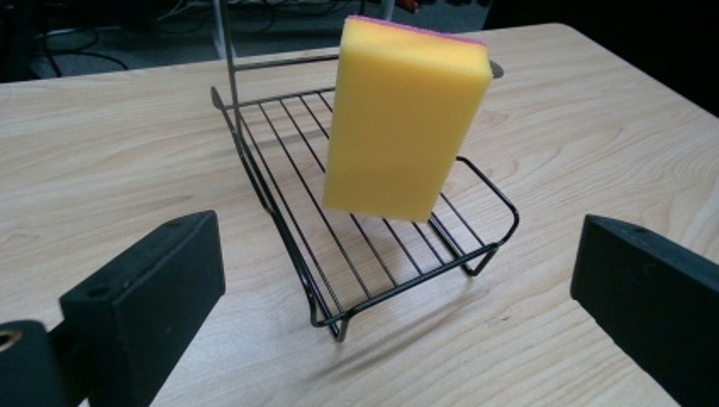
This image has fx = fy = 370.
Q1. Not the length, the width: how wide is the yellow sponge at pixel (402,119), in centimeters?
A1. I'd put it at 6.7 cm.

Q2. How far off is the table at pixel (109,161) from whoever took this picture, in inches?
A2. Approximately 11.0 in.

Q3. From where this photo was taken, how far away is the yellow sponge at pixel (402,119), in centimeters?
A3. Depth: 18.0 cm.

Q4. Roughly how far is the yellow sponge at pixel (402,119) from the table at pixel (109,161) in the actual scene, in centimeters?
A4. I'd say 23.4 cm.

